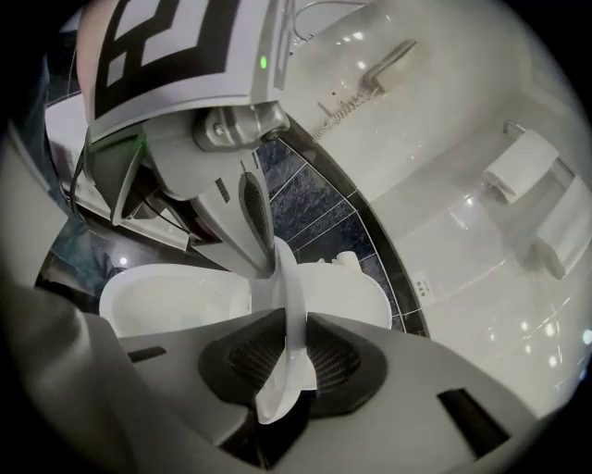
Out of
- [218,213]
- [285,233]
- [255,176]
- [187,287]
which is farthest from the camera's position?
[285,233]

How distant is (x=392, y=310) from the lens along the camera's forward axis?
37.8 cm

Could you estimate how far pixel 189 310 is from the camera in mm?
447

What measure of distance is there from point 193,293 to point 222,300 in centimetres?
12.0

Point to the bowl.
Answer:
(166, 302)

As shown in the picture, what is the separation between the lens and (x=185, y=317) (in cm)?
44.3

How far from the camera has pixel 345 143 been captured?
0.37 m

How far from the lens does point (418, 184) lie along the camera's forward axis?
42.2cm

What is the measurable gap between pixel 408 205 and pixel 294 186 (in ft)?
1.45

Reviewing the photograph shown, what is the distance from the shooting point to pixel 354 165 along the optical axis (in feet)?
1.41

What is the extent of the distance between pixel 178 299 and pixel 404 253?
850mm

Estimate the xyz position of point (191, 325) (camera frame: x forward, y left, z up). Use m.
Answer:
(0.453, 0.445, -0.352)

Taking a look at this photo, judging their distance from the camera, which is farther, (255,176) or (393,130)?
(393,130)

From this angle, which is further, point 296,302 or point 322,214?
point 322,214

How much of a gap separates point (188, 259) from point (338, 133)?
995mm

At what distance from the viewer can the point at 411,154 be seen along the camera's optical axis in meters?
0.38

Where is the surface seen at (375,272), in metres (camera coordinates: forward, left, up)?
(0.470, -0.288, -0.113)

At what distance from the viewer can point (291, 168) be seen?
42.5 cm
